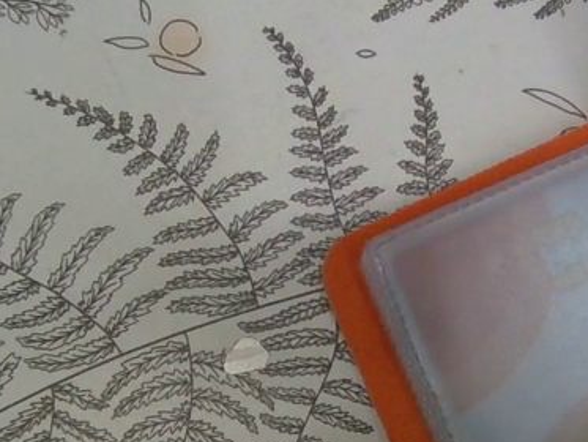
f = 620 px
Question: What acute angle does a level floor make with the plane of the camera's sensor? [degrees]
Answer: ~13 degrees

